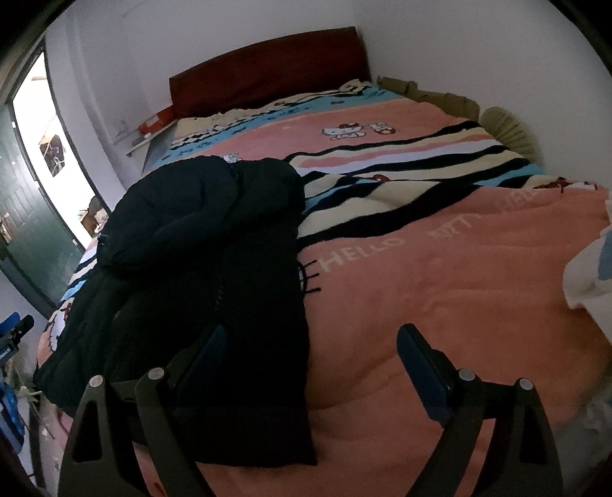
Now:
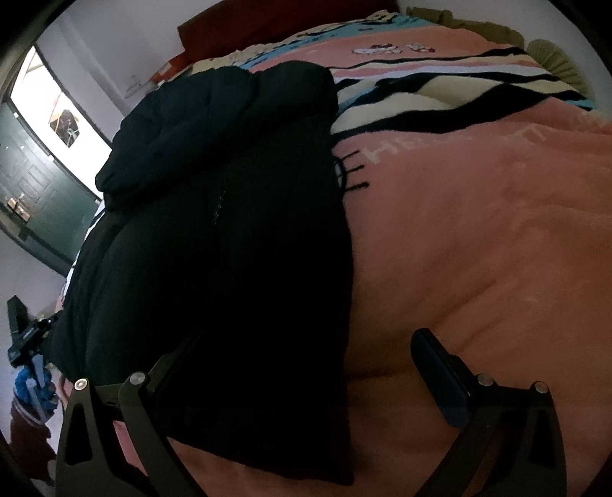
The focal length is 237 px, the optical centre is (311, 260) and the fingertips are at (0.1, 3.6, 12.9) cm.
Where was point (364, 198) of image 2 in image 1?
[317, 298]
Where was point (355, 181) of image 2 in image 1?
[312, 286]
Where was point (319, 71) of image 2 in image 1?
[292, 176]
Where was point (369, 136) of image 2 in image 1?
[325, 245]
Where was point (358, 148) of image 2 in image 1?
[316, 257]
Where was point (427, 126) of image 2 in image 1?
[372, 227]
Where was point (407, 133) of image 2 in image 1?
[353, 240]
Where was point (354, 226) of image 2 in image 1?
[309, 318]
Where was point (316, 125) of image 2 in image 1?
[287, 224]
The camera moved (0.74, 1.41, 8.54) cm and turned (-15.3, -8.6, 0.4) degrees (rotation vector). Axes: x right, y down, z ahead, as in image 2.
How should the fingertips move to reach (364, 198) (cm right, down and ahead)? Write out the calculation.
In image 1: (317, 298)
Lens distortion: too large to triangulate
Estimated depth ~ 14.0 cm
Right of the camera ~ 3.3 cm
Down from the camera ~ -3.9 cm
From the fingertips = (right, down, depth) - fingertips = (3.3, -3.9, 14.0) - (0.1, 3.6, 12.9) = (3.2, -7.5, 1.1) cm
Is that point where the fingertips would close? no
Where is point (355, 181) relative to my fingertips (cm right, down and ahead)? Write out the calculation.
In image 1: (312, 286)
Lens distortion: too large to triangulate
Estimated depth ~ 15.0 cm
Right of the camera ~ 2.9 cm
Down from the camera ~ -5.3 cm
From the fingertips = (right, down, depth) - fingertips = (2.9, -5.3, 15.0) - (0.1, 3.6, 12.9) = (2.8, -8.9, 2.1) cm
Is that point where the fingertips would close? no
